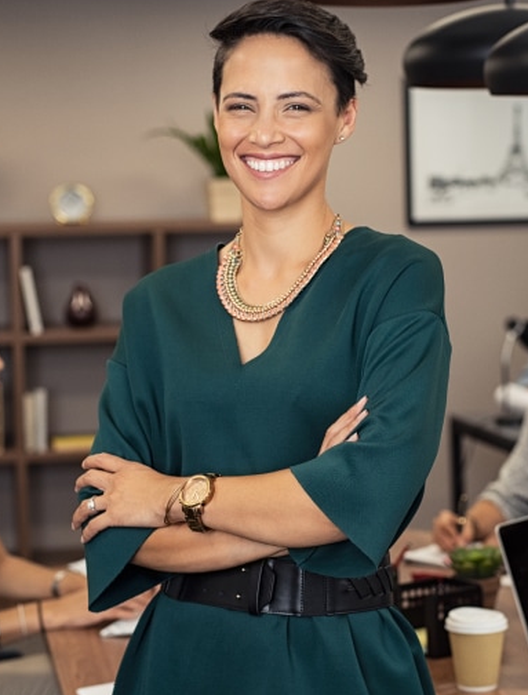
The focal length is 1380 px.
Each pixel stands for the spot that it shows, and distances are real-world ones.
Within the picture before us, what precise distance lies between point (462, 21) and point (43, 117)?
3695mm

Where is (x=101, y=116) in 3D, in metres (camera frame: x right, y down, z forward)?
(-0.75, -1.07, 6.37)

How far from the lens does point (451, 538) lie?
340cm

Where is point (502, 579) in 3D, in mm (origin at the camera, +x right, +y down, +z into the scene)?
(549, 534, 3179)

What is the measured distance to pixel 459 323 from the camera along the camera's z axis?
6.80 m

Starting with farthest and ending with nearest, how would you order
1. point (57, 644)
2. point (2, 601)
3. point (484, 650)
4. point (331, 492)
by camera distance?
point (2, 601) → point (57, 644) → point (484, 650) → point (331, 492)

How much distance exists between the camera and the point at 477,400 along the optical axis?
683 centimetres

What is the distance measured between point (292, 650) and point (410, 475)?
0.77ft

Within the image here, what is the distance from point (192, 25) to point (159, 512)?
508cm

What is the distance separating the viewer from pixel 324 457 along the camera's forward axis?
4.98ft

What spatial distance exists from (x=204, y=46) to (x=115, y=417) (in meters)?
4.92

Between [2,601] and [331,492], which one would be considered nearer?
[331,492]

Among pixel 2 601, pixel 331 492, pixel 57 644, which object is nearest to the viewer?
pixel 331 492

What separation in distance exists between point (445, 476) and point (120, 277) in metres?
1.86

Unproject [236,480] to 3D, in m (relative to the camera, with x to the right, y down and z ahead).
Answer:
(-0.03, 0.15, 1.56)

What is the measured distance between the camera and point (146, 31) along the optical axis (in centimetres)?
637

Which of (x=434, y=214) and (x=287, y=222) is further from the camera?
(x=434, y=214)

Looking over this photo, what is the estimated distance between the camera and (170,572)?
1636 mm

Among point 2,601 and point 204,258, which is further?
point 2,601

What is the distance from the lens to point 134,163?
6.42 meters

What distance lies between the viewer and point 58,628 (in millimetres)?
2919

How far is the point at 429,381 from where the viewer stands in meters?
1.55

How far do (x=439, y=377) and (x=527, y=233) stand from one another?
5.42 metres
